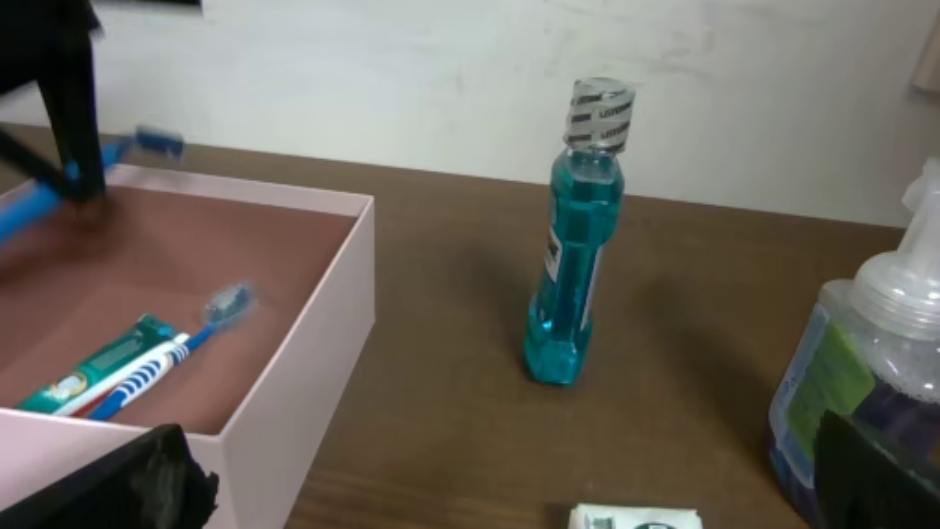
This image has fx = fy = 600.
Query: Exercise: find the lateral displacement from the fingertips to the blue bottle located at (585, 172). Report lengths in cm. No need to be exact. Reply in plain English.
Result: Lining my fingers up with the blue bottle located at (585, 172) takes a sideways move of 5 cm to the right.
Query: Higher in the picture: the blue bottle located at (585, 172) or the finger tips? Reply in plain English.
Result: The blue bottle located at (585, 172) is higher in the picture.
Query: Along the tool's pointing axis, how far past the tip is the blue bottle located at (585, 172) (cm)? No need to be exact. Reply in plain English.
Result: The blue bottle located at (585, 172) lies ahead of the gripper tips, along the gripper axis, by 22 cm.
